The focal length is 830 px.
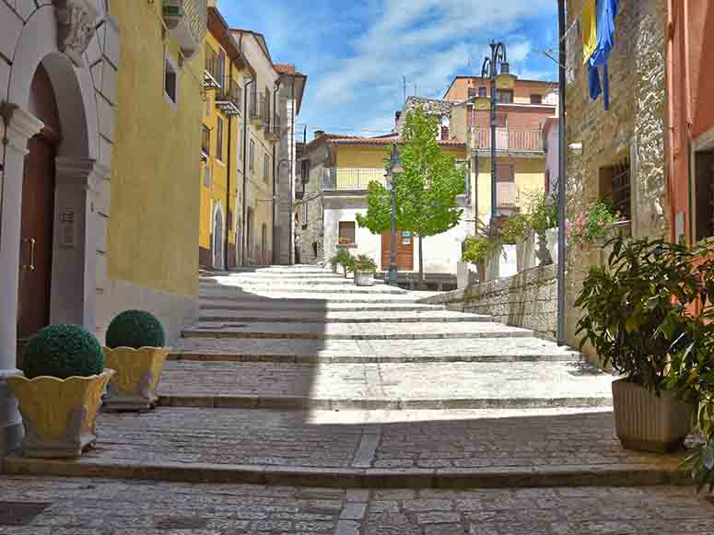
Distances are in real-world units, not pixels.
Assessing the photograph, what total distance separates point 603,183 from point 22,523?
26.6ft

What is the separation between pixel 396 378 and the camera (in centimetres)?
972

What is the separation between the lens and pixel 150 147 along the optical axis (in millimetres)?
10100

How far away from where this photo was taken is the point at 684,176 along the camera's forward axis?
7680 mm

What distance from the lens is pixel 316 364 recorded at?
10665 mm

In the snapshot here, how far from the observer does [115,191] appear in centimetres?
872

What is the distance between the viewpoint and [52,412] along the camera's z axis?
5896mm

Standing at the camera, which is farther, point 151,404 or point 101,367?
point 151,404

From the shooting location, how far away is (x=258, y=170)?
120ft

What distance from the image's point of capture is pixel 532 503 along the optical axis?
511cm

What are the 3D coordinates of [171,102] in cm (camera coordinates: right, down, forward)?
(-246, -220, 1117)

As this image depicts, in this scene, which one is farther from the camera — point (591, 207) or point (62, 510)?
point (591, 207)

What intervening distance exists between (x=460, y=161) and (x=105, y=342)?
32651 mm

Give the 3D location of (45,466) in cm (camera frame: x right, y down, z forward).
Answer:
(-212, 136, 583)

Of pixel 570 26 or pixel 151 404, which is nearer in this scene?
pixel 151 404

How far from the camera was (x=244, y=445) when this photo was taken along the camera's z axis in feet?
21.5

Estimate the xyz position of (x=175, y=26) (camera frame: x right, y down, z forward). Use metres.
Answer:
(-2.28, -3.04, 10.55)

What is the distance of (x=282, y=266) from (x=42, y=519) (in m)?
30.9

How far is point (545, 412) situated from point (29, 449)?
4625mm

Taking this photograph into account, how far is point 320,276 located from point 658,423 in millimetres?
21838

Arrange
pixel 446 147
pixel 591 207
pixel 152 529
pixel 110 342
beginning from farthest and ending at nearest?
pixel 446 147 → pixel 591 207 → pixel 110 342 → pixel 152 529

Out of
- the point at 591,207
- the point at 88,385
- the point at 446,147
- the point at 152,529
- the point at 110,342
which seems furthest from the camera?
the point at 446,147

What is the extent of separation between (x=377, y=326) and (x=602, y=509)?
30.9 ft
